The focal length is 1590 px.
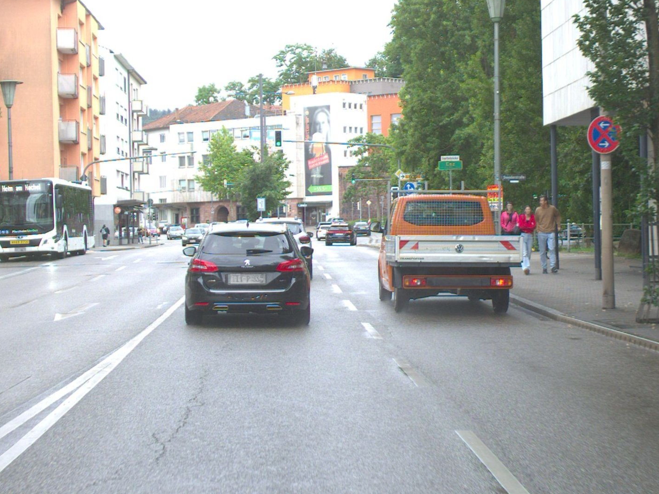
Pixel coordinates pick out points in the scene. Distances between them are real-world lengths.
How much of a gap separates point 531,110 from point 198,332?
35.8 metres

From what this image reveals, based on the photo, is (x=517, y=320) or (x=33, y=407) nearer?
(x=33, y=407)

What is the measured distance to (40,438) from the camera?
1135 centimetres

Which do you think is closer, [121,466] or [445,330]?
[121,466]

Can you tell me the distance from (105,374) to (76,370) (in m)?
0.79

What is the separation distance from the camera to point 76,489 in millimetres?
9220

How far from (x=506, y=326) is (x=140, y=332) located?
544cm

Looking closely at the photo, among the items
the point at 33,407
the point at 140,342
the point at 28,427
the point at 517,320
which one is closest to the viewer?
the point at 28,427

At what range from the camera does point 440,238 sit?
26418mm

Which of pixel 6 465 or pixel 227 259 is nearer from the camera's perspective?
pixel 6 465

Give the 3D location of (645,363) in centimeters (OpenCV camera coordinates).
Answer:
(343, 126, 1723)

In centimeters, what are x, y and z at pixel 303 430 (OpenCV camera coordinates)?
(-20, 138, 1204)

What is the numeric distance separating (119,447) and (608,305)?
16297 mm

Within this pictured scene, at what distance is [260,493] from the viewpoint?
29.6 feet

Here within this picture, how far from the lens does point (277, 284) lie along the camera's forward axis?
70.1ft

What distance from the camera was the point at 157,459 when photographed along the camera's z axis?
10.4 metres

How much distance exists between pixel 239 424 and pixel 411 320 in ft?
40.5

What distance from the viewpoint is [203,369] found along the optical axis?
53.6 ft

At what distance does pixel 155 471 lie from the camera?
9.89 meters

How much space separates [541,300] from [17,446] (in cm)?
1827

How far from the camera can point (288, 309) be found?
21.3 m

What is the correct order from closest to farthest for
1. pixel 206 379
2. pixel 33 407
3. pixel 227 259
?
1. pixel 33 407
2. pixel 206 379
3. pixel 227 259

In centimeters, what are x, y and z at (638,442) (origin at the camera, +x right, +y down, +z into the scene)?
(217, 137, 1118)
